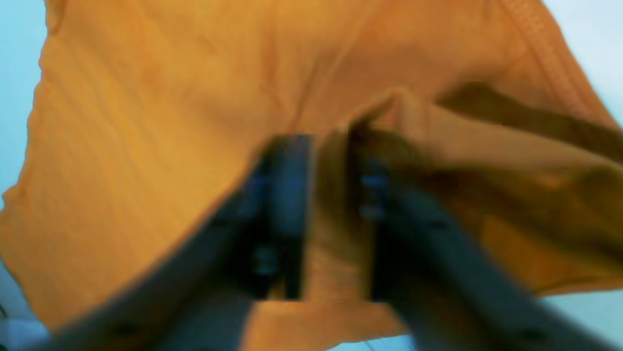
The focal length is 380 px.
The camera is separated from the t-shirt @ 195,53 by 20.7 centimetres.
The depth of the point at 606,5 is 11.1 centimetres.
The distance from the camera to the point at 160,213 is 27.0 centimetres.
The t-shirt @ 195,53 lies at a distance from the point at 570,312 of about 20.7 centimetres.
The straight-line distance between the point at 344,75 and the point at 160,213 is 17.3 centimetres.
The camera sees the point at 60,61 at a depth of 27.6 centimetres.
